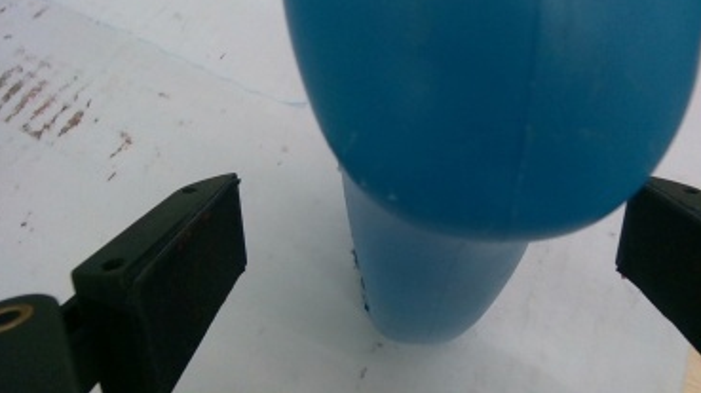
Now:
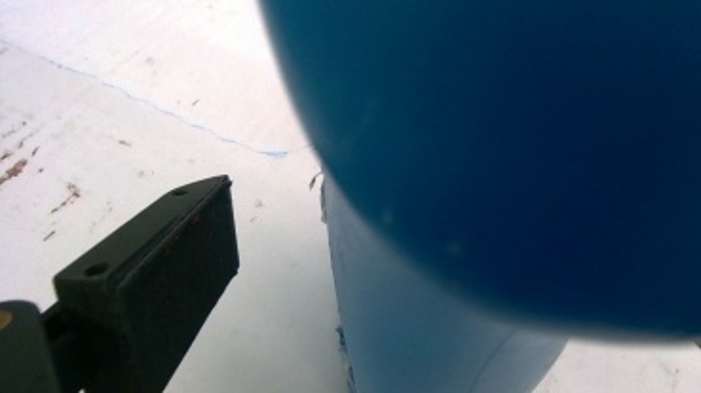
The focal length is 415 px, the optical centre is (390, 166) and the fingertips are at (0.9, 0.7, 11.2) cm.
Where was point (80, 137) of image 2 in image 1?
[125, 90]
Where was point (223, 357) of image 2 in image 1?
[261, 276]
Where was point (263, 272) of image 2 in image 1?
[290, 209]
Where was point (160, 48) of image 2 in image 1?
[186, 3]
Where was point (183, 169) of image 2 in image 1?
[216, 119]
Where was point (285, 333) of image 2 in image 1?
[311, 256]
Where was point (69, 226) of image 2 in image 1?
[126, 169]
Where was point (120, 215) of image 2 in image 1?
[167, 160]
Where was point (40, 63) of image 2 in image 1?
[80, 20]
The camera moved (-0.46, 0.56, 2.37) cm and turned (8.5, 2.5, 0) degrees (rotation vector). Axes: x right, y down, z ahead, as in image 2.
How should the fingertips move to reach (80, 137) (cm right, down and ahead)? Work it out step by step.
In image 1: (125, 90)
Lens distortion: small
With the camera's turn undone = (125, 90) rotated by (-8.5, -2.5, 0) degrees = (103, 151)
Shift in x = 103 - 80 = 23 px
Pixels from centre = 103 - 390 = -287 px
Depth = (focal length * move right - pixels from centre * move ahead) / shift = (415 * (-0.46) - (-287) * 2.37) / 23 = (-190.9 - (-680.19)) / 23 = 489.29 / 23 = 21.3 cm
Right of the camera ~ -16.1 cm
Down from the camera ~ -1.5 cm
Offset = (right, down, depth) - fingertips = (-16.1, -1.5, 21.3) - (0.9, 0.7, 11.2) = (-17.0, -2.2, 10.1) cm
Would the fingertips close on that exact spot? no
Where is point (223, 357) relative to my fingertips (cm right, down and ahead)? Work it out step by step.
In image 1: (261, 276)
Lens distortion: small, but the point shifts too little to triangulate reliably
Depth ~ 14.8 cm
Right of the camera = (x - centre x) * depth / focal length = (223 - 390) * 14.8 / 415 = -6.0 cm
Down from the camera = (y - centre y) * depth / focal length = (357 - 166) * 14.8 / 415 = 6.8 cm
Offset = (right, down, depth) - fingertips = (-6.0, 6.8, 14.8) - (0.9, 0.7, 11.2) = (-6.9, 6.1, 3.6) cm
Would the fingertips close on that exact spot? no
